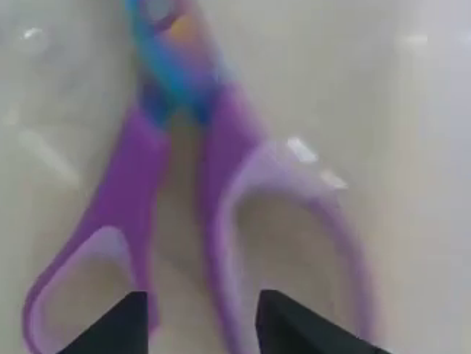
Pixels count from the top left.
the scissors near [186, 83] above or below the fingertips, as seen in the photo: above
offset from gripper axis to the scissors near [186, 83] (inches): 0.3 to the left, then 2.0 up
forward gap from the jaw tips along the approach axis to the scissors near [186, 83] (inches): 1.4
